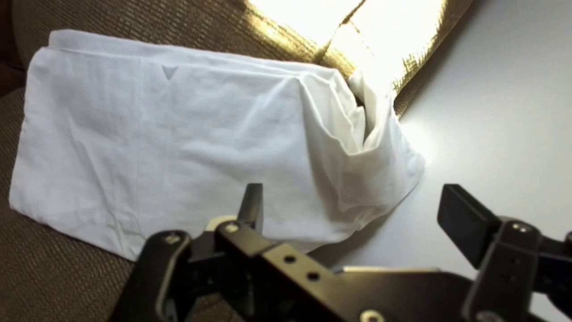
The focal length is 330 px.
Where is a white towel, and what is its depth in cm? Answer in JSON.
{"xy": [192, 134], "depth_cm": 25.1}
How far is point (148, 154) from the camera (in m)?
0.257
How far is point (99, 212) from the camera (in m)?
0.284
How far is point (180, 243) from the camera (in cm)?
10.4
